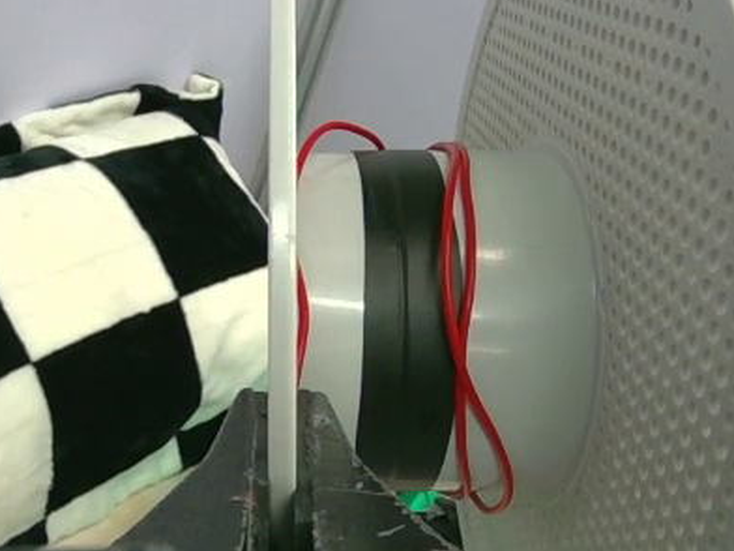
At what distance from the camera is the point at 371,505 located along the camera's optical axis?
0.310 ft

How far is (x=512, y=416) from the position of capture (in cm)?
18.5

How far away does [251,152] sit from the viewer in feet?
3.528

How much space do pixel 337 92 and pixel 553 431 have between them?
33.99 inches

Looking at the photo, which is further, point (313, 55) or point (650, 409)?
point (313, 55)

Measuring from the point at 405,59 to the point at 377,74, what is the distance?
0.042 meters

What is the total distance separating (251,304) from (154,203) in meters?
0.127

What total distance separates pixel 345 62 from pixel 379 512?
93.7 cm

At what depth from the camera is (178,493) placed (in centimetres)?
9.5

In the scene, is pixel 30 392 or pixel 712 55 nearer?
pixel 712 55

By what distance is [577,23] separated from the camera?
7.43 inches

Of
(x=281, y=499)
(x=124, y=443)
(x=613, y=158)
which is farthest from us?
(x=124, y=443)

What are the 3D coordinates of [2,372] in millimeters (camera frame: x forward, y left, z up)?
(546, 257, -68)

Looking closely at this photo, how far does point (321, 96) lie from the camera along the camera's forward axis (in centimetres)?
102.4

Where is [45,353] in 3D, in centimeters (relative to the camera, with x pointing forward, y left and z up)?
(57.4, 23.7, -5.7)

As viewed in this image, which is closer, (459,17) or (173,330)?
(173,330)

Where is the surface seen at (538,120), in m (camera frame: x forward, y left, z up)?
(0.212, -0.043, 0.039)

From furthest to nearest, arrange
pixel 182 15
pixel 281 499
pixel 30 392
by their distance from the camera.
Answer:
pixel 182 15, pixel 30 392, pixel 281 499

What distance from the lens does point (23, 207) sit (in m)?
0.620

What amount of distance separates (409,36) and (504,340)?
2.604 feet

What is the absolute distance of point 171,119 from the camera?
0.819 metres

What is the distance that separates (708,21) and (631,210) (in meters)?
0.040

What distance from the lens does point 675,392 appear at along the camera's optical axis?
0.496 ft
